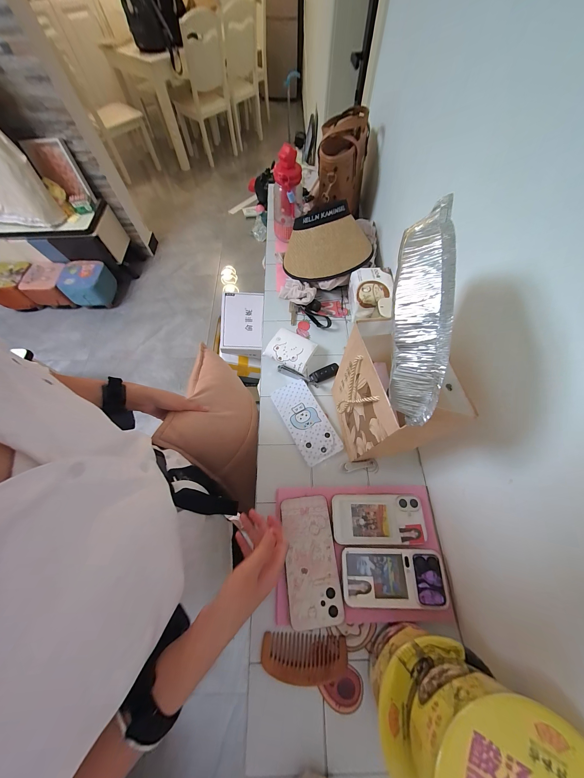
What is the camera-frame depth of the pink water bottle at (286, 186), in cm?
63.4
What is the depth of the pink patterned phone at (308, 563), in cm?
36.8
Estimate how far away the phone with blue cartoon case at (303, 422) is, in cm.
47.5
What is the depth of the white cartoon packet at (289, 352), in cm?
53.3
